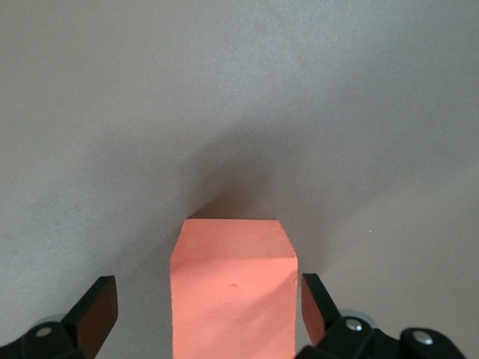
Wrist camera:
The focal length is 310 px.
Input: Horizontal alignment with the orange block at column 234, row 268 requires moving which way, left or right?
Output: right
